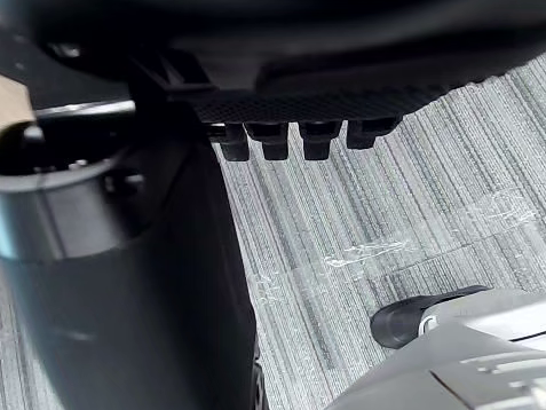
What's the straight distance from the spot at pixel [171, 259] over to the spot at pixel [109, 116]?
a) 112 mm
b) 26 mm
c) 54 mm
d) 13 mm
b) 26 mm
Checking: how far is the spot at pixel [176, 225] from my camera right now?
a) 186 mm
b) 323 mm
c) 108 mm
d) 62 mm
d) 62 mm
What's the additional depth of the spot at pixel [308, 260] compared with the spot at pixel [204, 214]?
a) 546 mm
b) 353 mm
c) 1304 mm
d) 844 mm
a) 546 mm
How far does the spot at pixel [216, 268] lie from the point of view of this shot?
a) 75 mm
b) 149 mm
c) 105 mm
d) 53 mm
a) 75 mm
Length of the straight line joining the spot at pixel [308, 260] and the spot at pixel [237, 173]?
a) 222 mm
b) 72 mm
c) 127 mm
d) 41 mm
a) 222 mm
